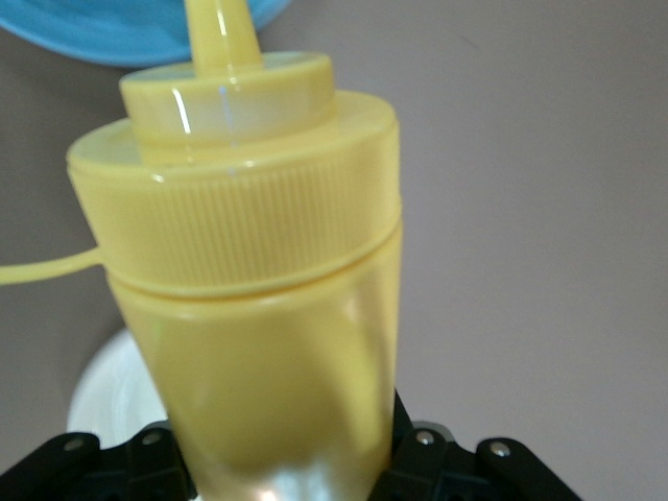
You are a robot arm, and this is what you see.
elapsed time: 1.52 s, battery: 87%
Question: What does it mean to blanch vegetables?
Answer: Boil briefly, then chill in ice water

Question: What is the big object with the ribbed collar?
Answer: It's a yellow plastic squeeze bottle, like one for mustard or sauce.

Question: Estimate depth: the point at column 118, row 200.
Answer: Somewhere near 71 mm.

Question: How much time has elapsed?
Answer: The elapsed time is 1.52 s.

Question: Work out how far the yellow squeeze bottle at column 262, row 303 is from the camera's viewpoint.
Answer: Roughly 80 mm.

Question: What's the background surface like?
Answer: It's a plain, smooth, greyish surface.

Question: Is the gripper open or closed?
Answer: Open, around the bottle

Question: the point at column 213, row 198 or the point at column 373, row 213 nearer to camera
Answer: I'd say the point at column 213, row 198.

